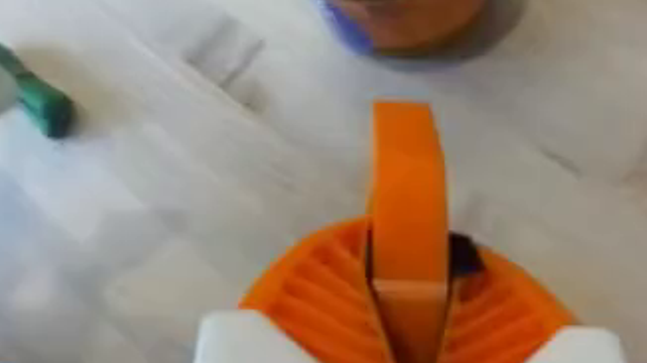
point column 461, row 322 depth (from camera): 0.16m
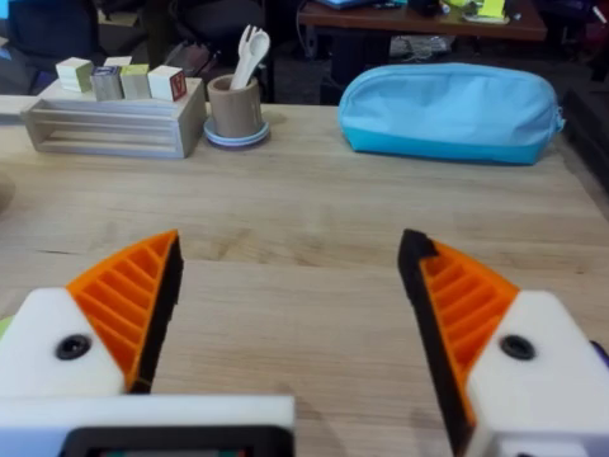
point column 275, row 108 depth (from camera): 0.63m
